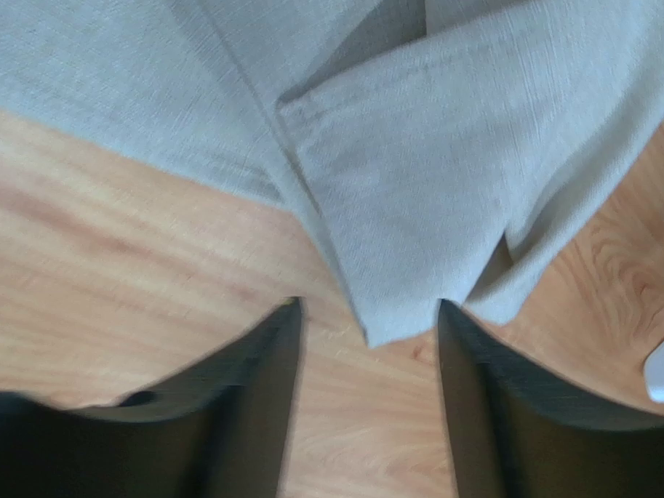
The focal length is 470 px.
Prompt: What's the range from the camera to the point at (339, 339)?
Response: 25 centimeters

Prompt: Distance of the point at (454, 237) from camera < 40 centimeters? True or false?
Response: True

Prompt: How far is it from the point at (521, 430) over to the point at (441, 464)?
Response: 33 centimeters

